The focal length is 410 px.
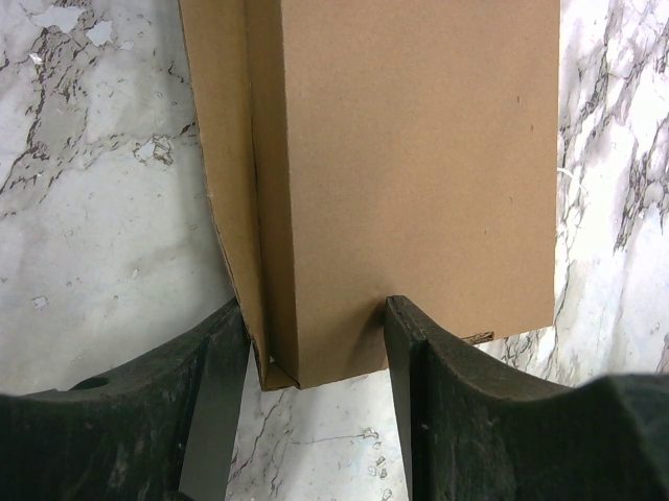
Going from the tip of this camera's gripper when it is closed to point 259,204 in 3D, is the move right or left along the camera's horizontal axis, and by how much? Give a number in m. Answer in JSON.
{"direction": "left", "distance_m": 0.020}

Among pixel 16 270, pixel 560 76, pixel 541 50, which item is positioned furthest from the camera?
pixel 560 76

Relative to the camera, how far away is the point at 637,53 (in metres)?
0.26

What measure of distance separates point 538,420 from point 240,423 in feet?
0.46

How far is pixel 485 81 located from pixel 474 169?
3.4cm

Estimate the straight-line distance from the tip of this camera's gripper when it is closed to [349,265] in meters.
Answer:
0.02

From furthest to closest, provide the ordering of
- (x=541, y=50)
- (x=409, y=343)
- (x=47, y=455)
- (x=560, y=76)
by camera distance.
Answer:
(x=560, y=76), (x=541, y=50), (x=409, y=343), (x=47, y=455)

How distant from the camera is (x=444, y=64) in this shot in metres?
0.15

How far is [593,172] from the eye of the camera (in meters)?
0.25

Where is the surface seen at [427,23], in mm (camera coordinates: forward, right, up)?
(146, 32, 82)

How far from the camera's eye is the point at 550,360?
0.805 ft

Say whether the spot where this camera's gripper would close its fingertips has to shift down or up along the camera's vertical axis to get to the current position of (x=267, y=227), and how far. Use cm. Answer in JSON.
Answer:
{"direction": "up", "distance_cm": 2.7}

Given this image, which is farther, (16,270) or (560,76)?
(560,76)

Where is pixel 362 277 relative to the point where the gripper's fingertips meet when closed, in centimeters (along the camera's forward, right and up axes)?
(-0.5, 1.6, 1.0)

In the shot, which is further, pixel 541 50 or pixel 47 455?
pixel 541 50

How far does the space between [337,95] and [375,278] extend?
0.06 m

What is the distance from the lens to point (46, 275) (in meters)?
0.13

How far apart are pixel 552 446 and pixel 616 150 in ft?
0.90

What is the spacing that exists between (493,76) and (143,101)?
131 mm

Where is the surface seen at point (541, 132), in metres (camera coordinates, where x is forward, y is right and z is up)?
(0.177, 0.089, 0.052)

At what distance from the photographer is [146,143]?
0.14m

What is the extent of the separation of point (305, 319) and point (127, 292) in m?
0.06

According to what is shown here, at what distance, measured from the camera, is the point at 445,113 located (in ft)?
0.50

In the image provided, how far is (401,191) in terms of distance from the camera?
0.15 meters

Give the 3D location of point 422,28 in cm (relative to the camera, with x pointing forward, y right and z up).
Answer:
(14.5, 3.1, 8.0)

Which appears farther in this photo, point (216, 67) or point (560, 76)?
point (560, 76)

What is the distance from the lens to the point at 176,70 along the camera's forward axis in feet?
0.46
